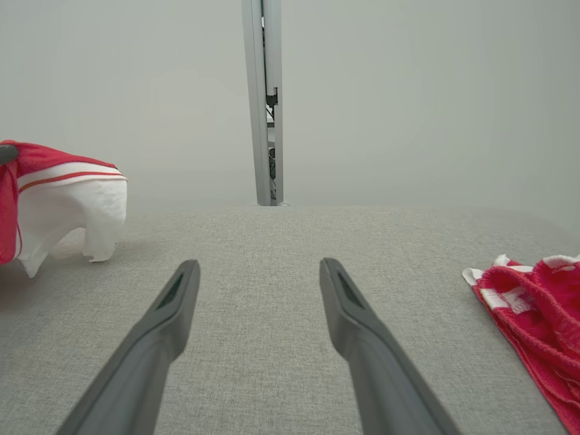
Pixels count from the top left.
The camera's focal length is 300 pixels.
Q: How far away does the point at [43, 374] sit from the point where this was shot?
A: 186 millimetres
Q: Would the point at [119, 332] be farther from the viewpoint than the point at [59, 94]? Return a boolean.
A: false
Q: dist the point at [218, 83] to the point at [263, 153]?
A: 176 millimetres
